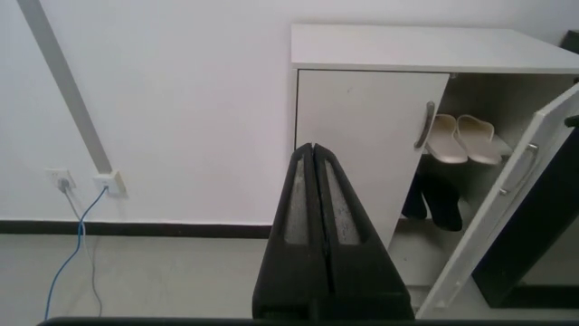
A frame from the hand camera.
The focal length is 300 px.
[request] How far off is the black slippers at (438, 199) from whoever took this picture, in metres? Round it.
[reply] 0.73
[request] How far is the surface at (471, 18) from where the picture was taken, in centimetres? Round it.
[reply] 61
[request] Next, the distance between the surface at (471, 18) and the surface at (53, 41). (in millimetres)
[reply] 870
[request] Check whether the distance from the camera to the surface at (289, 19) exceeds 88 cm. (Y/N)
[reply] N
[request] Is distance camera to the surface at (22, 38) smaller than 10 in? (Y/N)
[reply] N
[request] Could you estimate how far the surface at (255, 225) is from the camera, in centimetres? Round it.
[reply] 99
